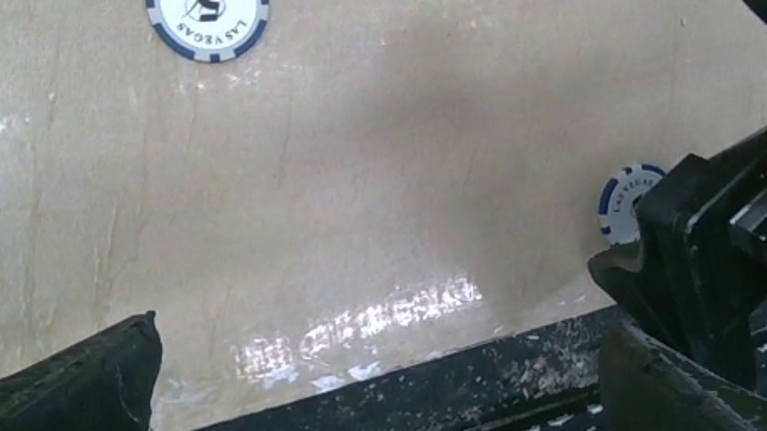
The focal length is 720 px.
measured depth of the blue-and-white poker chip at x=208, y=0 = 24.0 cm
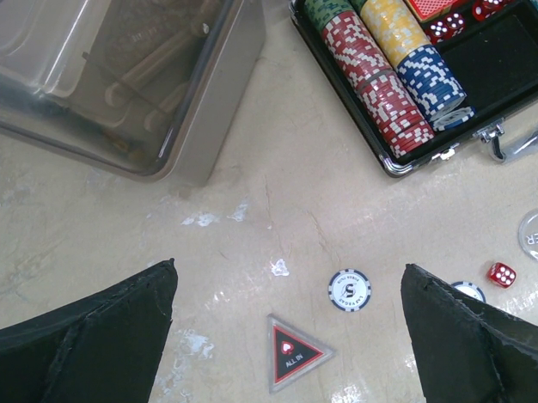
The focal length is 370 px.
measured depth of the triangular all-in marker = 34.3 cm
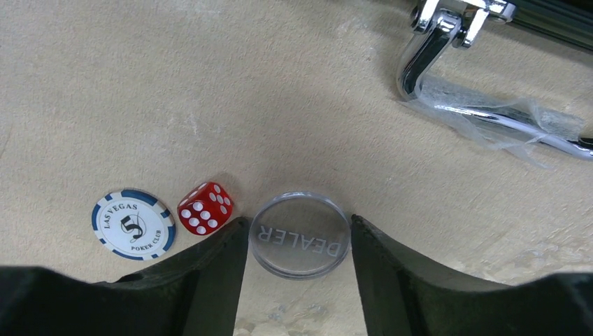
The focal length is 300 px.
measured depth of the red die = 12.8 cm
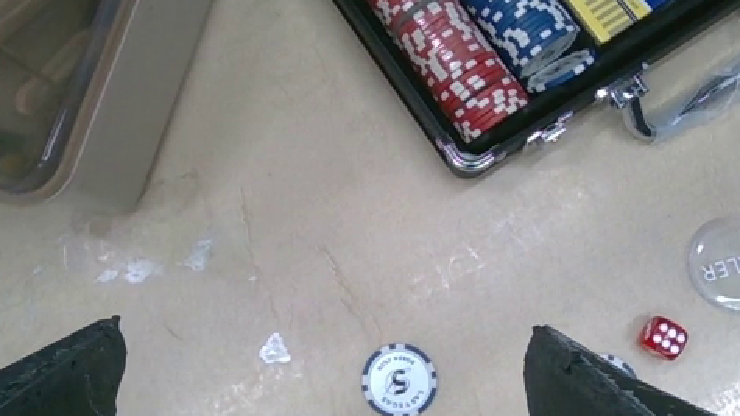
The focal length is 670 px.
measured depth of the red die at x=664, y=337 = 34.2 cm
